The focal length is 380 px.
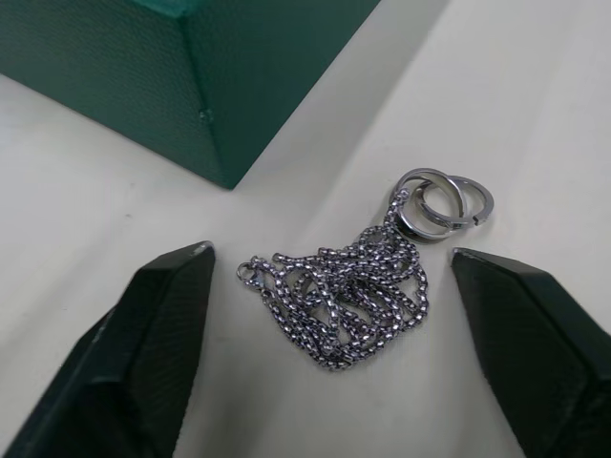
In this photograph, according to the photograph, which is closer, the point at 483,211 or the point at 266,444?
the point at 266,444

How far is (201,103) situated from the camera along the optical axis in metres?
0.08

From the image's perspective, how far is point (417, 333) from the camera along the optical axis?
94mm

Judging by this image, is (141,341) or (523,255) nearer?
(141,341)

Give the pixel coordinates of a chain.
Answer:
[347,291]

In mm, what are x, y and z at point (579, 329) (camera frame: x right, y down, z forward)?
(46, 17, 62)

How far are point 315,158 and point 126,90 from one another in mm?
56

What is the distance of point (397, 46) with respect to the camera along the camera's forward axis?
0.15 meters

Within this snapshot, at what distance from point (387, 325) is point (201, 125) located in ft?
0.21

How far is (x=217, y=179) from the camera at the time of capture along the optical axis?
0.355 ft

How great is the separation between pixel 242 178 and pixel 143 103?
0.04 m

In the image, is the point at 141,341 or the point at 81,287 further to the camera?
the point at 81,287

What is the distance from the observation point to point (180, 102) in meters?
0.08

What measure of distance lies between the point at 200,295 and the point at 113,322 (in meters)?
0.03

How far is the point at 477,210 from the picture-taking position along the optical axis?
110mm

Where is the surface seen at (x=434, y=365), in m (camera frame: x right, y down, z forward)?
(0.032, 0.034, 0.091)

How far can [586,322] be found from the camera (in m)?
0.06

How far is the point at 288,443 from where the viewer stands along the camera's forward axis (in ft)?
0.27
